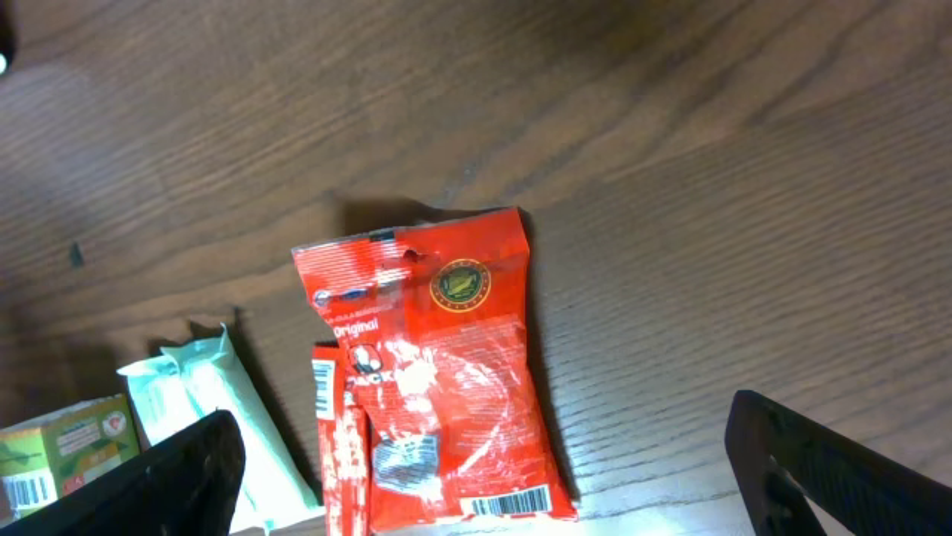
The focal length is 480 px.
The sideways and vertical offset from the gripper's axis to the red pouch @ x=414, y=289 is 1.1 inches left and 1.4 inches down.
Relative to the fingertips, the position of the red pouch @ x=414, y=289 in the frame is higher.
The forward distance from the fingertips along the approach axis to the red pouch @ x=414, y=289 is 5.3 inches.
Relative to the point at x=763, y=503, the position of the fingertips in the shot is higher.
